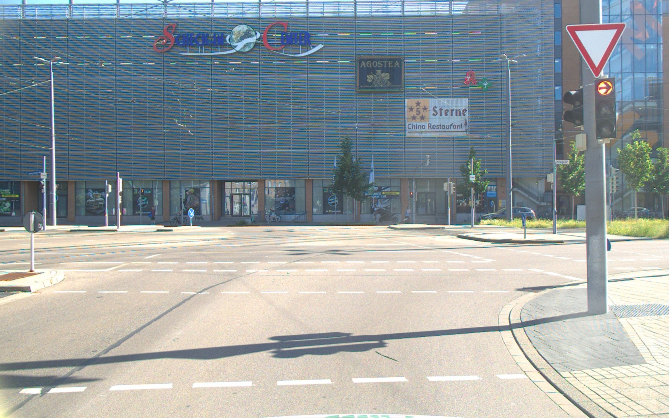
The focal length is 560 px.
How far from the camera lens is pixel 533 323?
752 cm

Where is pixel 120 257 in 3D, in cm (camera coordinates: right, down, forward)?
(-614, 139, 1575)

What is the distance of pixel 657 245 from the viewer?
66.6 ft

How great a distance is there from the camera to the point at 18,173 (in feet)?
207

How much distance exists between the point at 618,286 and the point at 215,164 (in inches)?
2203

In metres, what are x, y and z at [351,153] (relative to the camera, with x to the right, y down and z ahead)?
(1.27, -5.55, 62.65)

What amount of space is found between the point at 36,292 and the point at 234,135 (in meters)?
54.3

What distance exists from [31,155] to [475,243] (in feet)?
190

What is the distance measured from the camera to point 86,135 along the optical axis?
2481 inches

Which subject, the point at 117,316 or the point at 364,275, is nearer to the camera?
the point at 117,316

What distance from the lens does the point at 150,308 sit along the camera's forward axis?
26.6ft

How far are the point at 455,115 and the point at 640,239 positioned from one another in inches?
1607

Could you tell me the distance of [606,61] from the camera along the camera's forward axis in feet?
26.2

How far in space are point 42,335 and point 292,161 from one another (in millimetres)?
56426

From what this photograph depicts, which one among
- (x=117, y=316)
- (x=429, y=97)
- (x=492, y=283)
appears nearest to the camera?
(x=117, y=316)

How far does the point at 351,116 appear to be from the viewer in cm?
6257

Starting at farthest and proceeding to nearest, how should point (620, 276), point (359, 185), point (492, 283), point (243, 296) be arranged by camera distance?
point (359, 185), point (620, 276), point (492, 283), point (243, 296)

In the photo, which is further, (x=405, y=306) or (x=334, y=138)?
(x=334, y=138)

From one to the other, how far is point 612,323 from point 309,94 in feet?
188

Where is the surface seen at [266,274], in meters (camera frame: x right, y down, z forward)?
(-1.60, 1.43, 12.29)

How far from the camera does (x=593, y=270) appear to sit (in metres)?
13.6

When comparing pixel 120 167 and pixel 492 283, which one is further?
pixel 120 167

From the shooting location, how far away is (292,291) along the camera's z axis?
33.2ft
